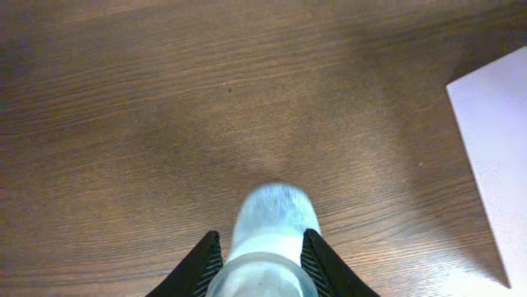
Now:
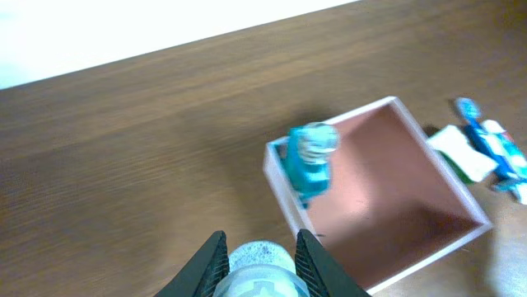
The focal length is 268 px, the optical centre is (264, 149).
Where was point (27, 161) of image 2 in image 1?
[87, 29]
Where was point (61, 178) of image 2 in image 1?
[134, 61]
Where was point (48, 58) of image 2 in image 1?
out of view
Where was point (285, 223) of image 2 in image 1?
[465, 178]
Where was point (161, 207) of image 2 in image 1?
[277, 123]
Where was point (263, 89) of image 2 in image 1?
out of view
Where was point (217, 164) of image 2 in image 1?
[366, 67]
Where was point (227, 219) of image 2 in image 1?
[375, 157]
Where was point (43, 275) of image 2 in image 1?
[124, 191]
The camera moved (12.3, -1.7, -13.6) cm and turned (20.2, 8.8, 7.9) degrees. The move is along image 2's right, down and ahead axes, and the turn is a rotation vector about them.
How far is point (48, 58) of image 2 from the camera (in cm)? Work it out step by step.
Same point in image 1: out of view, so can't triangulate
Depth by eye: about 43.9 cm
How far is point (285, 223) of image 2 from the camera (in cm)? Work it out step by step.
Same point in image 1: (465, 178)
Lens distortion: small
Without the rotation = (465, 178) rotated by (-20.2, -8.8, -7.9) degrees = (428, 247)
Parallax in x = 428 - 285 = 143 px
Pixels from centre = 428 - 264 = 164 px
Depth = (focal length * move right - pixels from centre * move ahead) / parallax = (268 * 12.3 - 164 * (-13.6)) / 143 = (3296.4 - (-2230.4)) / 143 = 5526.8 / 143 = 38.6 cm
